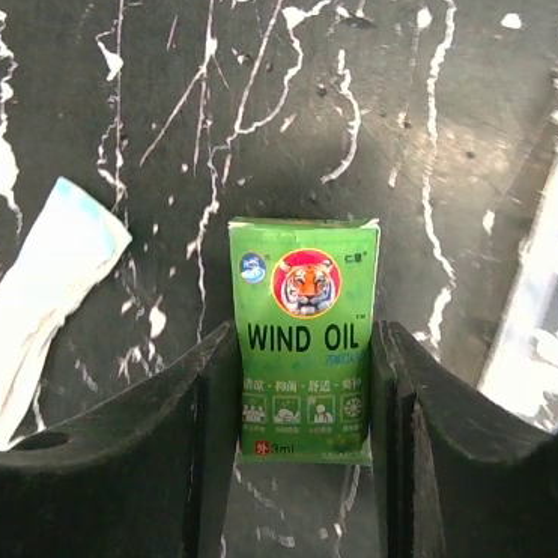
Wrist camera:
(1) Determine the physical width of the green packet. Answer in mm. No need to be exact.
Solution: 29
